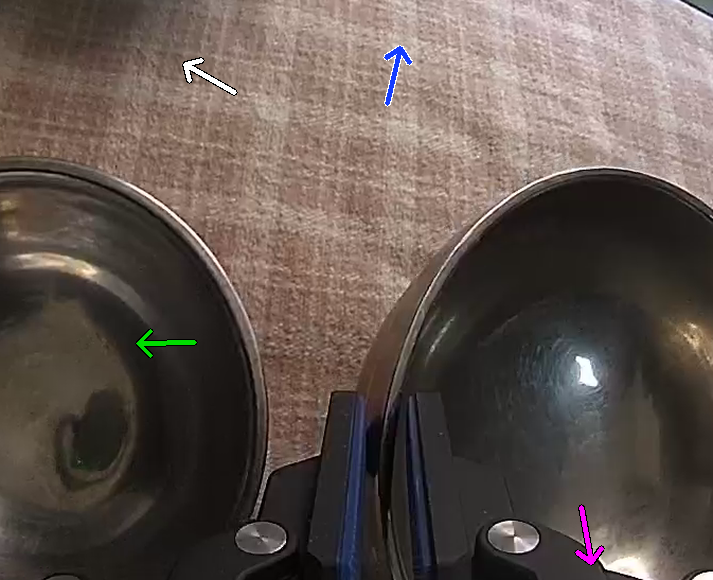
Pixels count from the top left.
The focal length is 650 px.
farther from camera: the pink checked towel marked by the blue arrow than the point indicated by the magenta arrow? Yes.
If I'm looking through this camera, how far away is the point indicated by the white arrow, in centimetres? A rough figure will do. ~21cm.
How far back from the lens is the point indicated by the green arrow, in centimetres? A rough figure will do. ~16cm.
